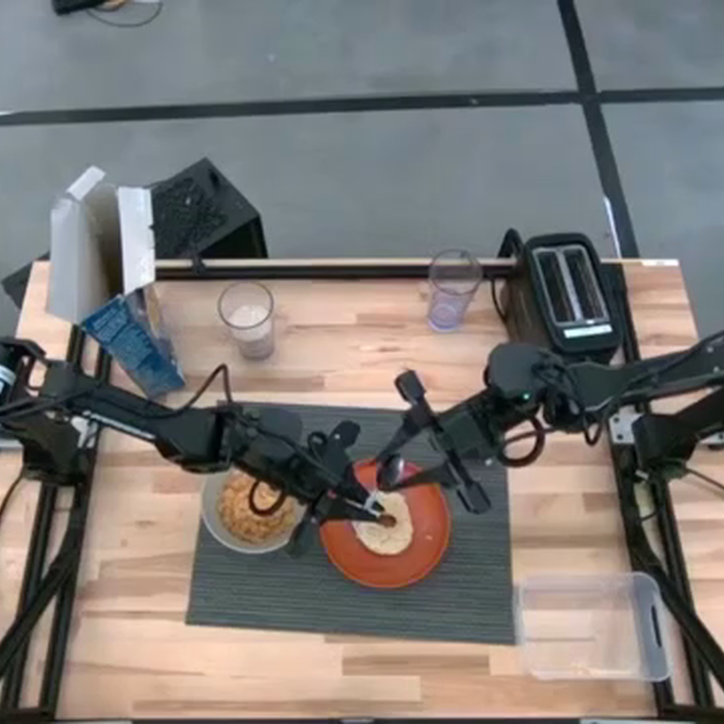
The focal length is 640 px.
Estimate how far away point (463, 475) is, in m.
0.739
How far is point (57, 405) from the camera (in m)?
0.670
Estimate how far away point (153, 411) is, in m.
0.748
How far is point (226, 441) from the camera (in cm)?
77.3
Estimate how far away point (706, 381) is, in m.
0.680
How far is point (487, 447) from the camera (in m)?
0.670
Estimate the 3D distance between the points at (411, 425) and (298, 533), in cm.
19.1
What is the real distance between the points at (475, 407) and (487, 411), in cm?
1.5
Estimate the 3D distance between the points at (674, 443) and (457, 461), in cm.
34.5
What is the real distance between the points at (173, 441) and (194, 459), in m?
0.036
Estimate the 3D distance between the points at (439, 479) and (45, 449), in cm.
53.1
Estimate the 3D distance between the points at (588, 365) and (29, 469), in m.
0.771
